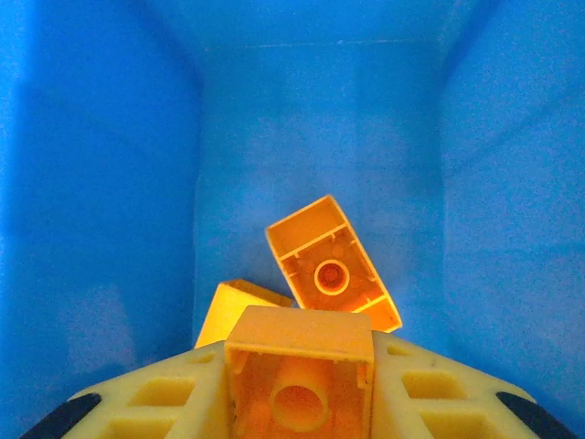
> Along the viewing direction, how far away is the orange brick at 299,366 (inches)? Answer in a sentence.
The orange brick at 299,366 has a depth from the camera of 3.2 in.
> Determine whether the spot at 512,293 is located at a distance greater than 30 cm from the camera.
No
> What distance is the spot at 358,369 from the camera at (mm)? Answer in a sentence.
From where the picture was taken, the spot at 358,369 is about 76 mm away.
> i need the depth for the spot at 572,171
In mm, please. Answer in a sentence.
From where the picture was taken, the spot at 572,171 is about 90 mm away.
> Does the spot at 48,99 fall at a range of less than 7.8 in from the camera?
Yes
